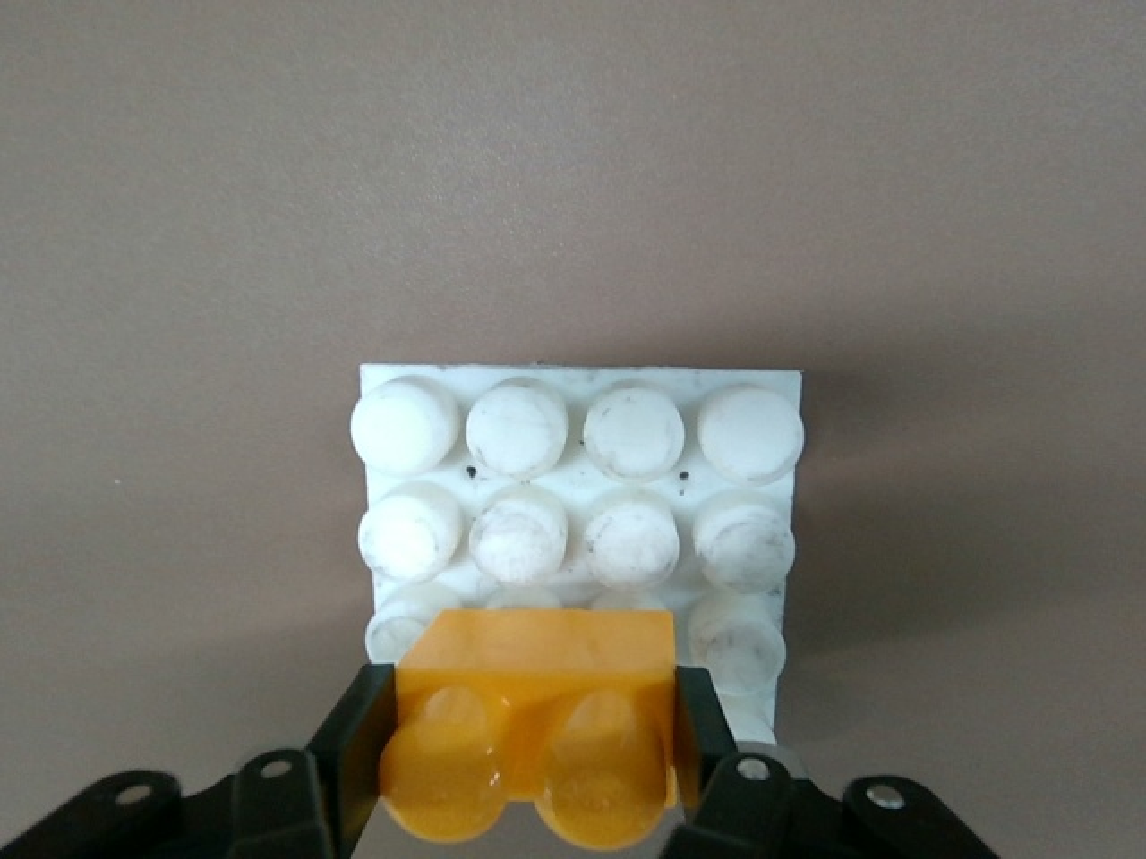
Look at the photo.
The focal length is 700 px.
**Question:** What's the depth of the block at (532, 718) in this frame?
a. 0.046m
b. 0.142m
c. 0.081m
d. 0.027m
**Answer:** b

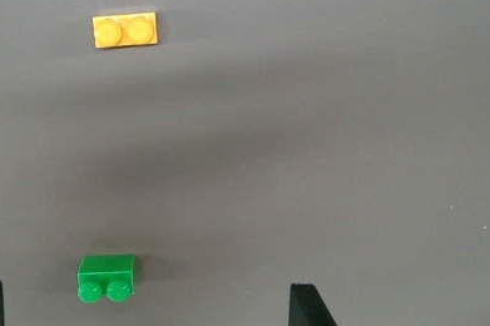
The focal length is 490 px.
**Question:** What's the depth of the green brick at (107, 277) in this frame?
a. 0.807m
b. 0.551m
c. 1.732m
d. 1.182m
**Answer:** b

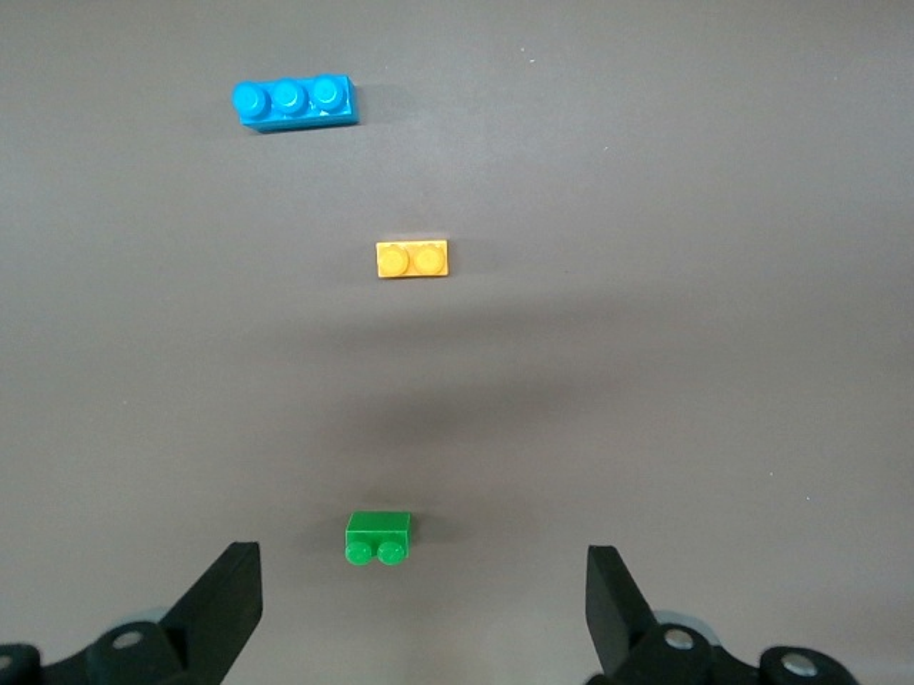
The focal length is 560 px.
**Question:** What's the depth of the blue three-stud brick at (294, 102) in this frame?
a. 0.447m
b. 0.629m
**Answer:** a

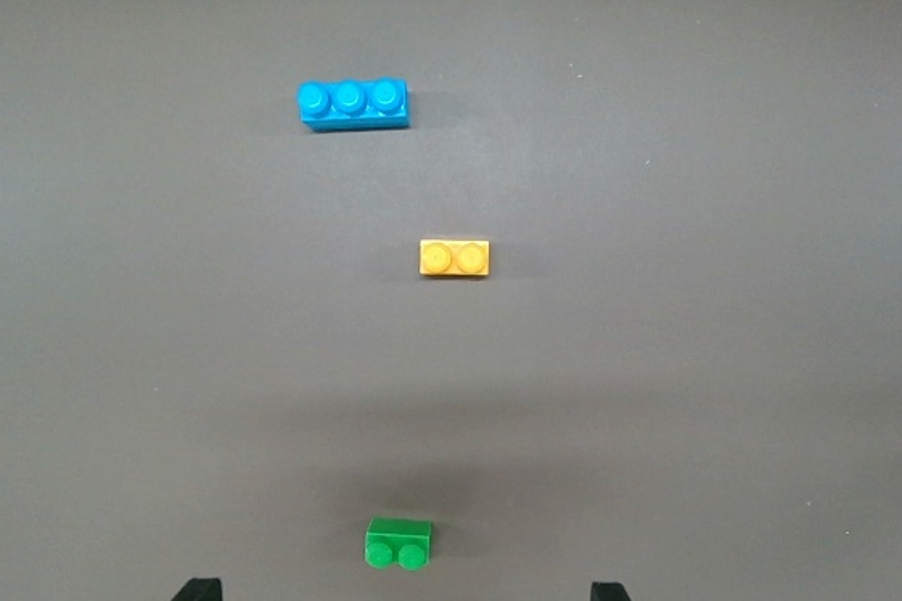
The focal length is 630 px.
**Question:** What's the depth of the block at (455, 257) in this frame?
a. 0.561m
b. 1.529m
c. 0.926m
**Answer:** a

